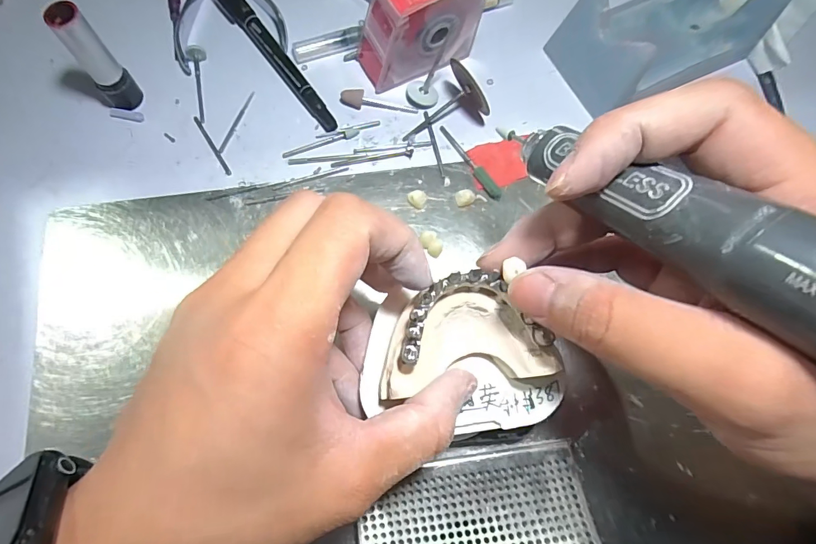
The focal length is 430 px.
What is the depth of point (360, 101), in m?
0.244
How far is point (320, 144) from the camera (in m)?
0.241
